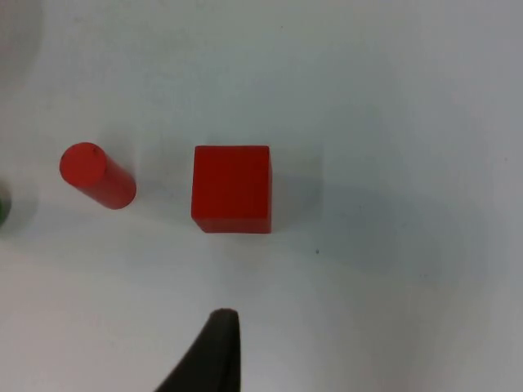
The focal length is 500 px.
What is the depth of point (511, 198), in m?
0.341
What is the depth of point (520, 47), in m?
0.368
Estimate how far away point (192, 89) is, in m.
0.378
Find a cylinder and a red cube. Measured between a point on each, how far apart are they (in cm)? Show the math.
Cylinder: at (87, 169), depth: about 30.3 cm
Red cube: at (233, 175), depth: about 30.3 cm
Difference in the image plane: about 8.8 cm
Depth difference = 30.3 - 30.3 = 0.0 cm
Total distance = sqrt(difference in the image plane^2 + depth difference^2) = sqrt(8.8^2 + 0.0^2) = 8.8 cm
